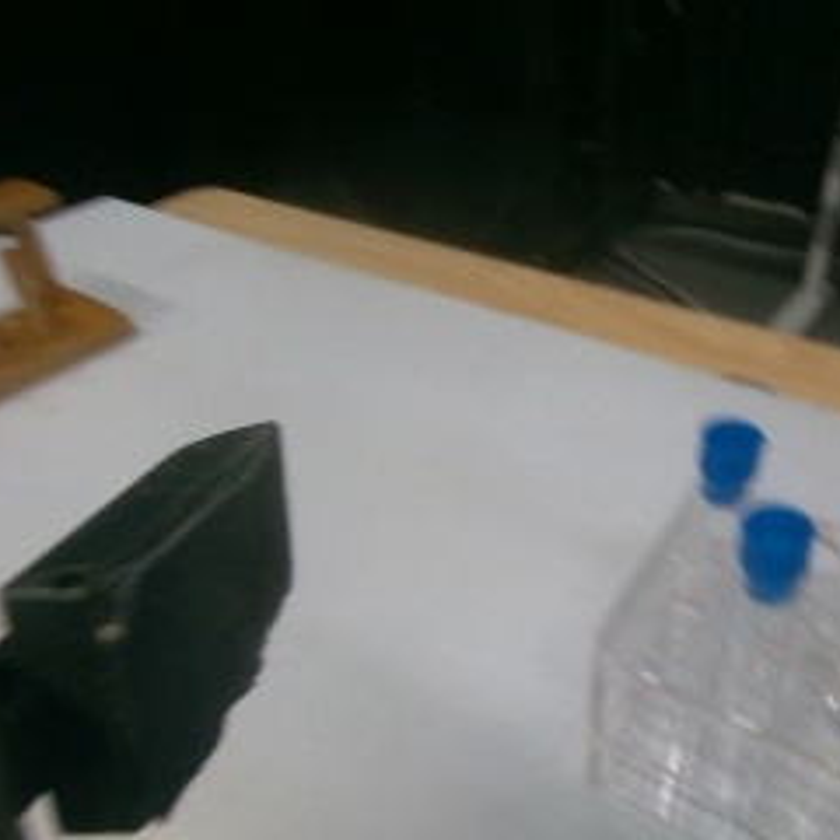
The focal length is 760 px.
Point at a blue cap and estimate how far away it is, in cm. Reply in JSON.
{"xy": [778, 530], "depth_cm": 17.0}
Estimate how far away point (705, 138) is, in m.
2.143
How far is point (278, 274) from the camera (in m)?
0.529
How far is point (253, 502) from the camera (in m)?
0.081
